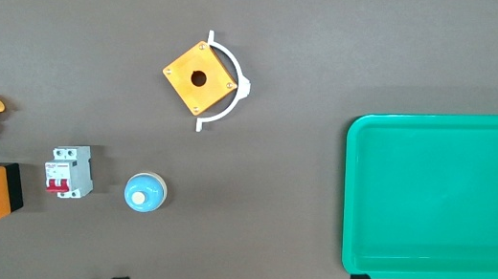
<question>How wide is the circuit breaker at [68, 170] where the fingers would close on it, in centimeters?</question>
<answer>approx. 6.4 cm</answer>
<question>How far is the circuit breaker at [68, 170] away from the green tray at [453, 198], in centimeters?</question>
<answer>approx. 58.9 cm</answer>
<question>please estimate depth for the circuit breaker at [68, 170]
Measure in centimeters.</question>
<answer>approx. 53.5 cm</answer>
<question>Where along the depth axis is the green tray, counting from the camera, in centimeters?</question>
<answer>approx. 58.6 cm</answer>
